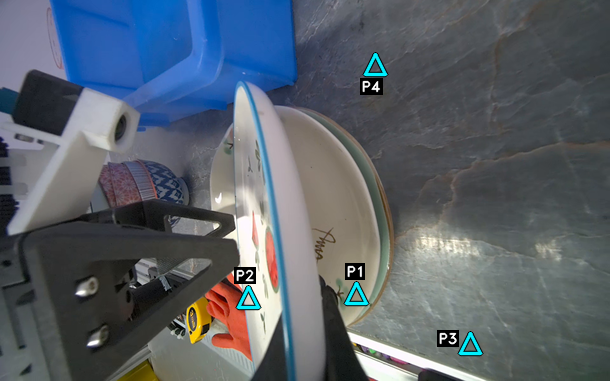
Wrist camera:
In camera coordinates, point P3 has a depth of 0.149 meters.
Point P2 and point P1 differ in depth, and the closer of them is point P1.
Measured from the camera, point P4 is 0.155 meters away.
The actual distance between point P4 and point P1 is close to 0.157 meters.
